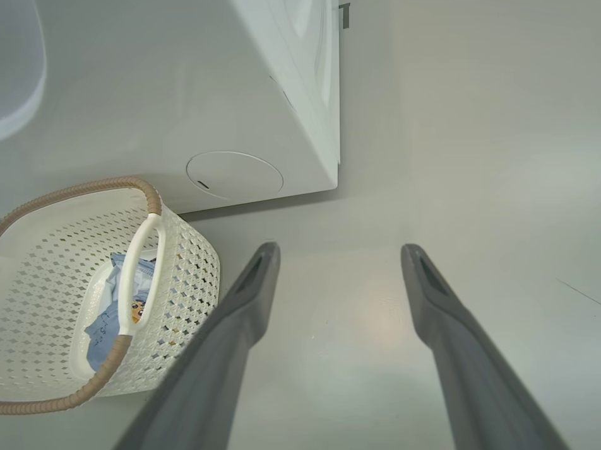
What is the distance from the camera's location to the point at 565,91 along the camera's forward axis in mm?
355

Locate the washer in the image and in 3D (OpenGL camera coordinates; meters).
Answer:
(278, 92), at (-0.018, 0.107, -0.252)

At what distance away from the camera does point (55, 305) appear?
0.45 meters

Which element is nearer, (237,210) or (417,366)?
(417,366)

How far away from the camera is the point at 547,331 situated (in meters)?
0.27

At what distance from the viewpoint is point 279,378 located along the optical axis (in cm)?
34.0

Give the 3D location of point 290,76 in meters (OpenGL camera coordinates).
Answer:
(-0.009, 0.129, -0.269)

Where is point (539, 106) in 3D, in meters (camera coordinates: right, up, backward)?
(0.299, 0.150, -0.360)

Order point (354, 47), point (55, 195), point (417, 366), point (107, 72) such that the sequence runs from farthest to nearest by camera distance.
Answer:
1. point (354, 47)
2. point (55, 195)
3. point (417, 366)
4. point (107, 72)

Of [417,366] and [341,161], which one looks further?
[341,161]

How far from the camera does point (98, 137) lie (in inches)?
12.00

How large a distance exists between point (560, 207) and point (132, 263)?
41.6 cm

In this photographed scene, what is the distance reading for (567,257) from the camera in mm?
284

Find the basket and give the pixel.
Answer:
[31, 275]

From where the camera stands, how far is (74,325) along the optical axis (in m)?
0.46

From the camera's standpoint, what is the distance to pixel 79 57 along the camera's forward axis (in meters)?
0.23

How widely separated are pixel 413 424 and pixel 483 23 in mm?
558

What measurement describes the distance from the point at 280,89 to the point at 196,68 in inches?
2.50

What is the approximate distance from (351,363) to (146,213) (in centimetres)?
29.1
